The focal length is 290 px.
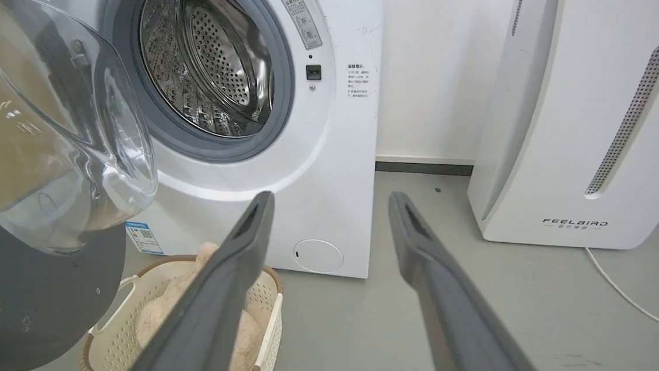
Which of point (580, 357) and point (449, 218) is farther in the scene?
point (449, 218)

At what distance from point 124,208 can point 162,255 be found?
0.563 m

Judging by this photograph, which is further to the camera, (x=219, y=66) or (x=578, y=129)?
(x=219, y=66)

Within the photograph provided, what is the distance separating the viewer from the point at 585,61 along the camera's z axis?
1.522ft

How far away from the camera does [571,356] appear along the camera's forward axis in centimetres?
52.1

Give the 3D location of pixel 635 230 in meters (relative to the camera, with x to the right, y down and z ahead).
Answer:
(0.720, 0.106, 0.647)

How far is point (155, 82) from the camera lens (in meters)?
0.568

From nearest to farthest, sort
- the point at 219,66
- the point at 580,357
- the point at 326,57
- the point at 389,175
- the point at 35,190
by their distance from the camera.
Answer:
the point at 35,190, the point at 326,57, the point at 580,357, the point at 219,66, the point at 389,175

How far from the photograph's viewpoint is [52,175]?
225mm

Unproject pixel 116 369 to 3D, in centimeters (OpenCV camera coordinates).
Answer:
(-35.1, 30.4, 45.2)

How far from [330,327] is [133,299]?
386 mm

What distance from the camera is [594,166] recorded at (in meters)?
0.566

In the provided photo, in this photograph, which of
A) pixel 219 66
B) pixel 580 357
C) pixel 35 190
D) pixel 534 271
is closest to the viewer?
pixel 35 190

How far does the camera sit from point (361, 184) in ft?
1.657

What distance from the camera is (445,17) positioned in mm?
759

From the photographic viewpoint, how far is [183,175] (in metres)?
0.589

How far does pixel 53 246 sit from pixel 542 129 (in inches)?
28.99

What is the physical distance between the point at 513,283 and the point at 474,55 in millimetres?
613

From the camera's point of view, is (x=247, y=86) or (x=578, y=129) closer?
(x=578, y=129)

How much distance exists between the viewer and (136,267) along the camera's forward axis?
748mm

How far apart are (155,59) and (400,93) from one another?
66.7 cm

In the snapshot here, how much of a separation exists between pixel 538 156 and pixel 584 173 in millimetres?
105

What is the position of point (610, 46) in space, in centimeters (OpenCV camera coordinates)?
(45.8, -22.6, 44.5)
